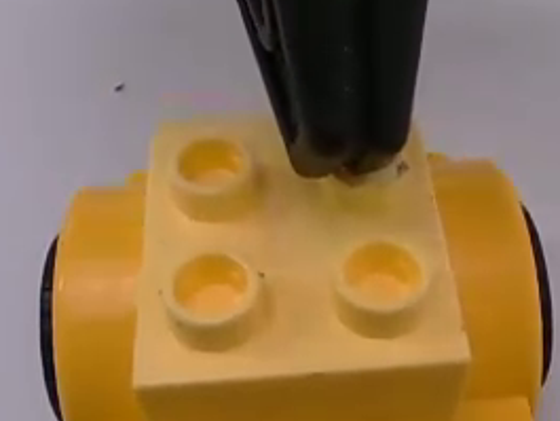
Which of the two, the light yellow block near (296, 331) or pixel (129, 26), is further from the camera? Pixel (129, 26).
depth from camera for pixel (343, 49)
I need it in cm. 7.4 centimetres.
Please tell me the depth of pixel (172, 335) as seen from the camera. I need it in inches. 3.2 inches.
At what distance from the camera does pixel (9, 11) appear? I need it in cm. 18.2 centimetres.
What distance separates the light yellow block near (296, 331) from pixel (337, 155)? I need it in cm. 1.8 centimetres.
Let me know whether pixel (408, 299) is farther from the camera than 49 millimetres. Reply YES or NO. YES.
